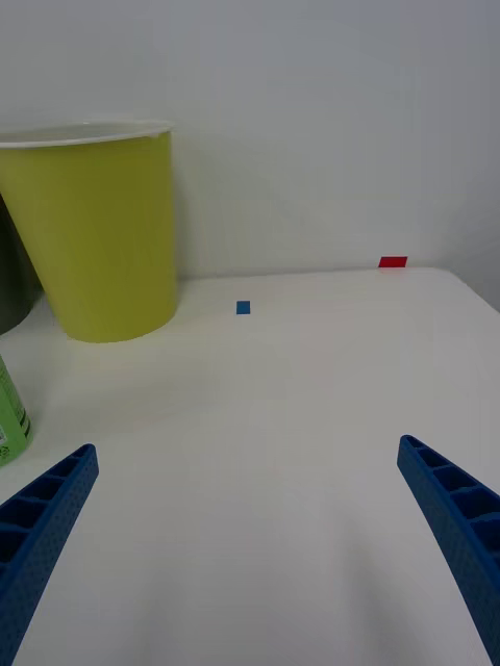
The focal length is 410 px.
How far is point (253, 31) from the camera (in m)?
0.479
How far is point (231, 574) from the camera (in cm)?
26.1
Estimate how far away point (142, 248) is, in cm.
45.5
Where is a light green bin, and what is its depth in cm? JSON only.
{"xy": [104, 239], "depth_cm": 42.7}
